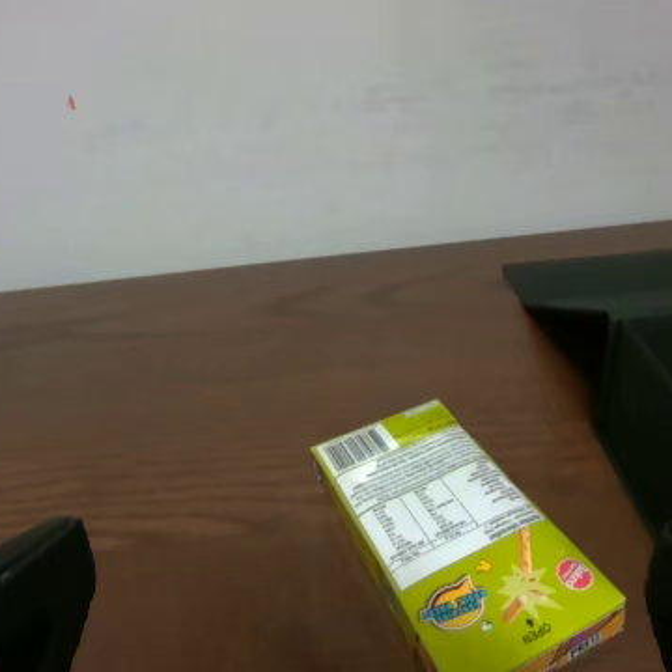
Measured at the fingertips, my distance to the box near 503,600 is 172 mm.
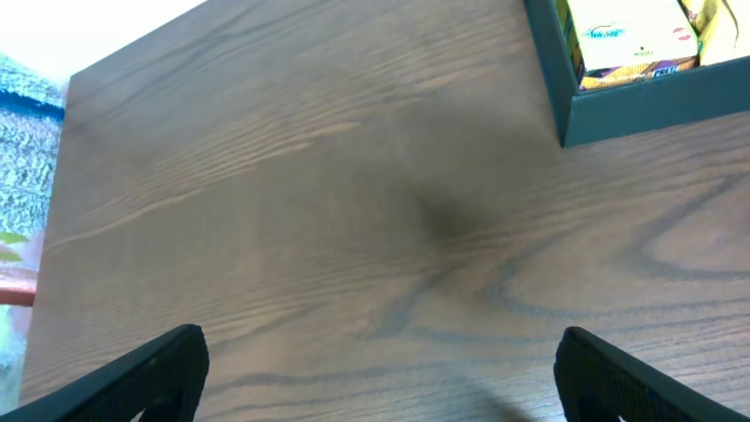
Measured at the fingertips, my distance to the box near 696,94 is 321 mm.
